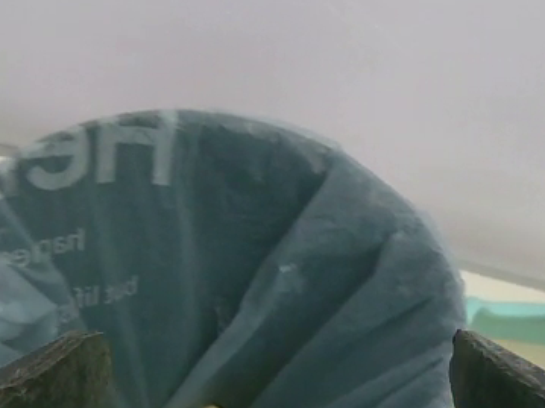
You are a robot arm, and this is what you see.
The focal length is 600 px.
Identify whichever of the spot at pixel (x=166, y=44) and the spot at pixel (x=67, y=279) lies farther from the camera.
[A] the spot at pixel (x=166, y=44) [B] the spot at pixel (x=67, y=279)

[A]

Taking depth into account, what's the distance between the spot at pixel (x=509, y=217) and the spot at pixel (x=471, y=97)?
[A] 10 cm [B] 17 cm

[B]

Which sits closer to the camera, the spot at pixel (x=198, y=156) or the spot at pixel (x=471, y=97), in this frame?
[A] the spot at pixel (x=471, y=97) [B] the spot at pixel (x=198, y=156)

[B]

